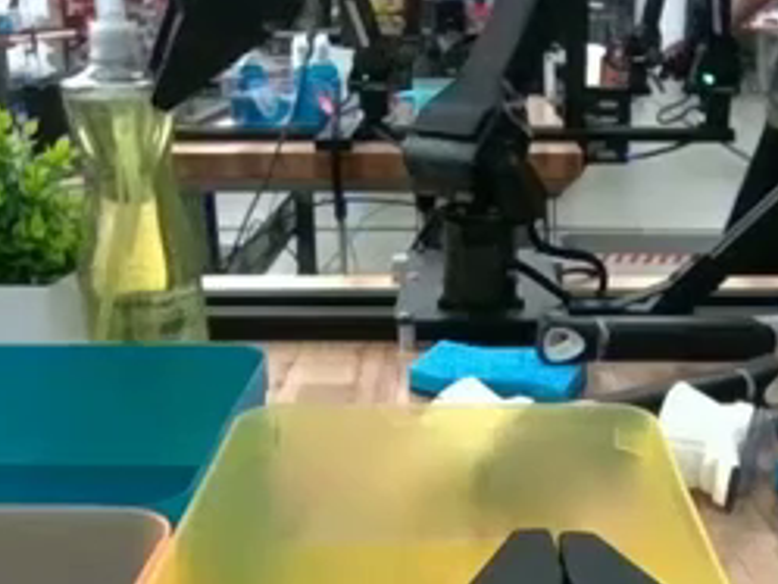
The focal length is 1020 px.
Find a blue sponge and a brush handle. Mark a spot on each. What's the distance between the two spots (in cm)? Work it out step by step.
Blue sponge: at (513, 373), depth ≈ 67.3 cm
Brush handle: at (576, 338), depth ≈ 72.4 cm
Offset in the image plane ≈ 5.3 cm
Depth offset = 72.4 − 67.3 = 5.1 cm
Total distance = √(offset in the image plane² + depth offset²) = √(5.3² + 5.1²) = 7.4 cm
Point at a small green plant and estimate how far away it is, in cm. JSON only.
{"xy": [1, 235], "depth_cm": 69.8}
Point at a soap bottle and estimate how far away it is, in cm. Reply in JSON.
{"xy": [145, 235], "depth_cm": 59.9}
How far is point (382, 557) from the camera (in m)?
0.484
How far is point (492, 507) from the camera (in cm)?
48.5
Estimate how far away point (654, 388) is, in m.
0.675
